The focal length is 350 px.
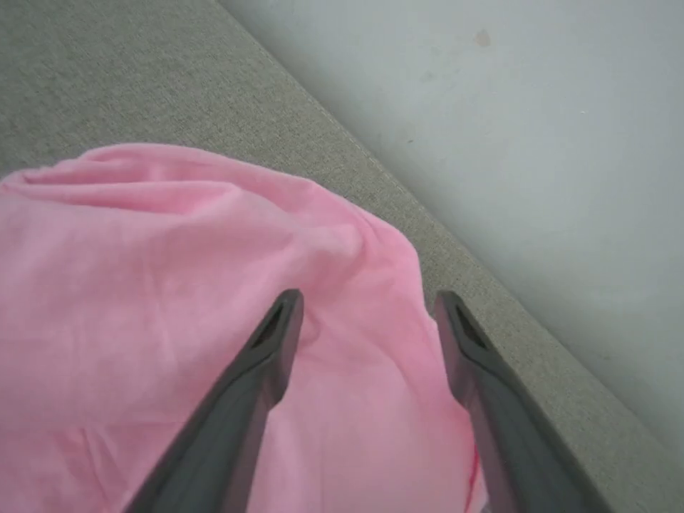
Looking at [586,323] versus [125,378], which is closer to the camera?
[125,378]

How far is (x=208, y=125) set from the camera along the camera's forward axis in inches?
7.81

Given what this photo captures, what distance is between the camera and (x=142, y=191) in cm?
16.1

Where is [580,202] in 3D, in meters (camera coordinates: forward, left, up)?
(0.212, -0.153, 0.035)

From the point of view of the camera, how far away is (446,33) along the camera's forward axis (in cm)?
19.7

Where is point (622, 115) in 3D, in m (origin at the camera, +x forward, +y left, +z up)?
(0.162, -0.141, 0.071)

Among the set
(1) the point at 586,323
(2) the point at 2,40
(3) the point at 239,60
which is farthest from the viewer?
(1) the point at 586,323

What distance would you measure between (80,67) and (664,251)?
33.8 cm

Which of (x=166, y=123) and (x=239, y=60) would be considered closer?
(x=166, y=123)

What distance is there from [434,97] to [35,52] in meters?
0.22

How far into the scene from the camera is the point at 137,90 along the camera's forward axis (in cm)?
18.6

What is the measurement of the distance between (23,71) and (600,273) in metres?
0.36

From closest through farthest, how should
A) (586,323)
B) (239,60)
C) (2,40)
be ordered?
(2,40) < (239,60) < (586,323)

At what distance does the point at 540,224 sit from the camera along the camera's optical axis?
247 mm

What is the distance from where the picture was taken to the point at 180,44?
21.5cm

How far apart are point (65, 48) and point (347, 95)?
0.18 m

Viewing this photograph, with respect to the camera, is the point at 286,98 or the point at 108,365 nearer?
the point at 108,365

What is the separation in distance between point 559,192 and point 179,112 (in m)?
0.23

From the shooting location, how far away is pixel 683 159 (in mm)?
156

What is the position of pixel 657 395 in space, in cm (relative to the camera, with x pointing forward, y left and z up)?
(28.3, -28.0, -12.4)

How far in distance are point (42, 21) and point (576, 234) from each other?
1.106ft

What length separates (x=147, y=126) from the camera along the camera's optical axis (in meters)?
0.18

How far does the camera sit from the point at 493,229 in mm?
284
